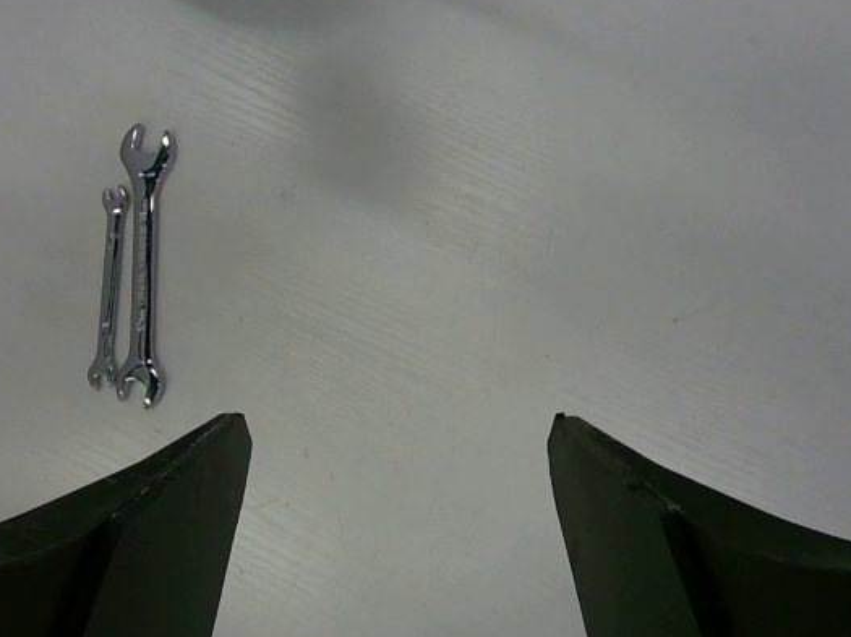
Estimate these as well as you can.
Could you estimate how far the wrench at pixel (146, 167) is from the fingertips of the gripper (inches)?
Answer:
10.1 inches.
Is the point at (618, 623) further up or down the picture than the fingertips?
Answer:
Down.
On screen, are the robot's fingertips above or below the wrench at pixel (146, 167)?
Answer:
Below.
